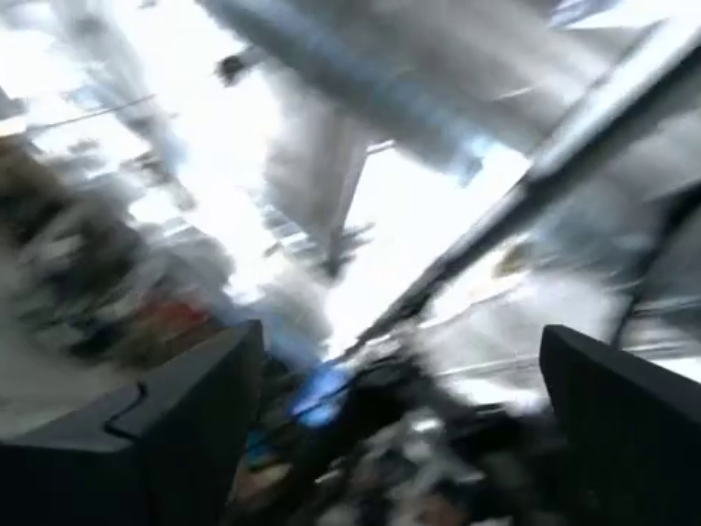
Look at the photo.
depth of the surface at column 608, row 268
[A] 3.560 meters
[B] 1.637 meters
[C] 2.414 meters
[C] 2.414 meters
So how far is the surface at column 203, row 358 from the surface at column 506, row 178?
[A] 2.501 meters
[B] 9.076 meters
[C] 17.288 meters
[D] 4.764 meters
[A] 2.501 meters
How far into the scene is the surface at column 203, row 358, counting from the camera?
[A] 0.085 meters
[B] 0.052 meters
[A] 0.085 meters
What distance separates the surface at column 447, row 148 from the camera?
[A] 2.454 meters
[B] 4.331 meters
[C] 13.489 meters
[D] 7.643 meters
[A] 2.454 meters
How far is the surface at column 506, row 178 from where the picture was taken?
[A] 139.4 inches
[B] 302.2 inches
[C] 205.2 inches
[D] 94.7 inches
[D] 94.7 inches
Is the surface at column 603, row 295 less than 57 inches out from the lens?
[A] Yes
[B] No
[B] No
